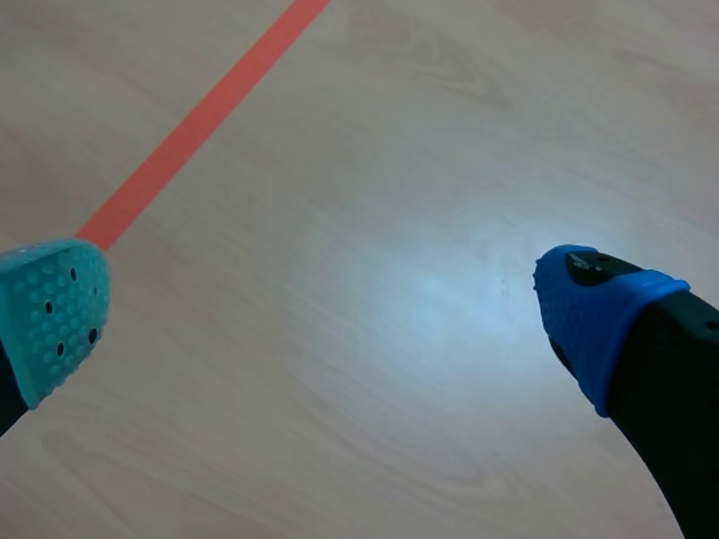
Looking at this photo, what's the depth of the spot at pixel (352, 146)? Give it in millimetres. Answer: 341 millimetres
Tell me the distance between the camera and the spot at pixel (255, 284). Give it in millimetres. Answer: 304 millimetres
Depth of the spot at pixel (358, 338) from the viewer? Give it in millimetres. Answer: 303 millimetres
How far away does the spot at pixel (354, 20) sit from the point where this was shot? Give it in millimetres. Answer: 374 millimetres
